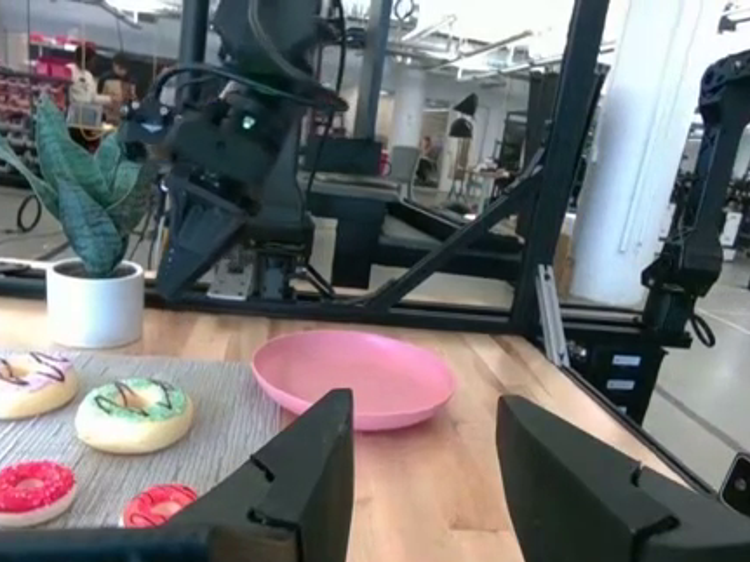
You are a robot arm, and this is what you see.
Operator: Suppose the picture were reflected as in a mirror. Where would the red donut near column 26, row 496 sit relative to the gripper, left or right?
Robot: Right.
Operator: If the red donut were pushed farther away from the gripper in the camera view, which side of the gripper would it end up on, right or left?
Robot: Left.
